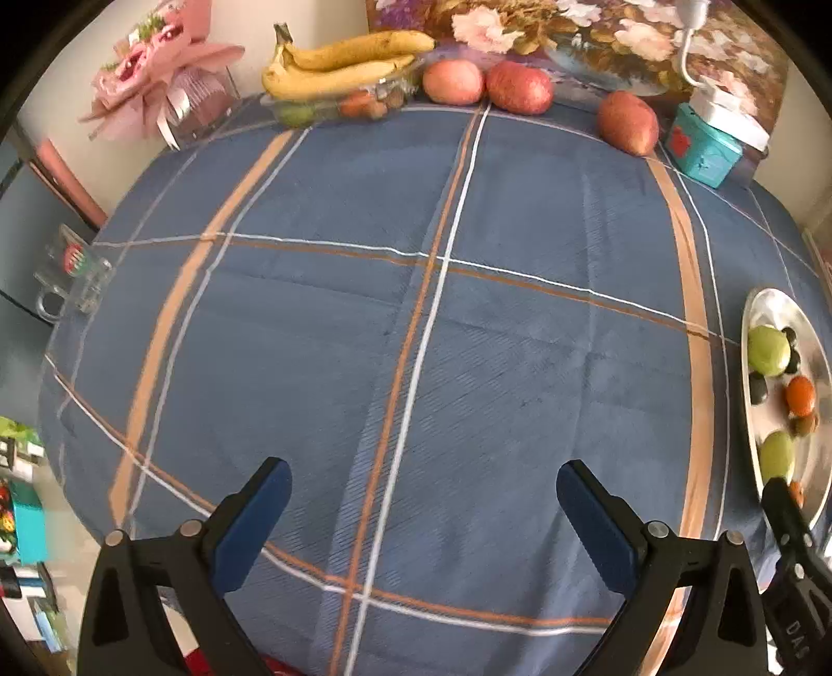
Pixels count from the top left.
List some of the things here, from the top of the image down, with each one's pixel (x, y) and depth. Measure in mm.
clear plastic container: [380, 99]; 255 mm
green fruit: [302, 115]; 271 mm
blue tablecloth: [426, 312]; 194 mm

